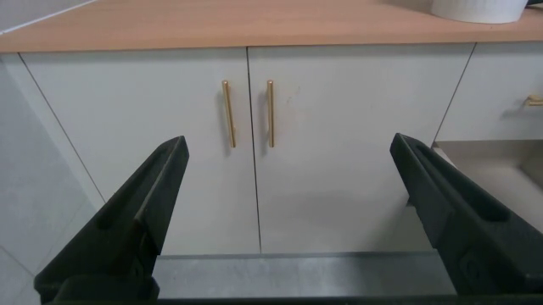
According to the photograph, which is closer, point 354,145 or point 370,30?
point 370,30

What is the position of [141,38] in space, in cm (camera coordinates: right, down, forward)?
(-21.4, -19.6, 45.1)

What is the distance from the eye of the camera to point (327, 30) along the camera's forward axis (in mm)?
485

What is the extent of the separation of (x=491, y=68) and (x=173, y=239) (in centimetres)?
87.6

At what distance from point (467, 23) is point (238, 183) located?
57.5cm

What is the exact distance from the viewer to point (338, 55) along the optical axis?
1.588 ft

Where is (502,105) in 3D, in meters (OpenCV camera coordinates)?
(0.489, -0.108, 0.567)

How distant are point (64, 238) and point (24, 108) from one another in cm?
29.5

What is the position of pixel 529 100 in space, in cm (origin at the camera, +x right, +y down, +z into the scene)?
(52.9, -11.6, 55.1)

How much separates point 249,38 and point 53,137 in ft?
1.521

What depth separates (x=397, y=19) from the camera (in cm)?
55.5

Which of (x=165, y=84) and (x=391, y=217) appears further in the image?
(x=391, y=217)

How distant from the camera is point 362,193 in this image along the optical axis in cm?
71.8

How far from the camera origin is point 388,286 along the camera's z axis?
0.913 meters

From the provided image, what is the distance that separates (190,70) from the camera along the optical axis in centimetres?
49.2

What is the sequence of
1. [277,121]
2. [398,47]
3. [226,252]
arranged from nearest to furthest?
[398,47] → [277,121] → [226,252]

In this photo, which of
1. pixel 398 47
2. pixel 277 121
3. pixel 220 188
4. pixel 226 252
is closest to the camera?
pixel 398 47

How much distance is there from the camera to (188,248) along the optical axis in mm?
851

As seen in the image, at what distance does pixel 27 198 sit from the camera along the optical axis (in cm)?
52.3

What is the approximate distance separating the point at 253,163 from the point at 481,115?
0.508 m

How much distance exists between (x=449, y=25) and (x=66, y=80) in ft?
2.321

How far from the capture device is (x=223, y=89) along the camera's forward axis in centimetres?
49.6

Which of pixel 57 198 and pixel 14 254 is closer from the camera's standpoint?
pixel 14 254
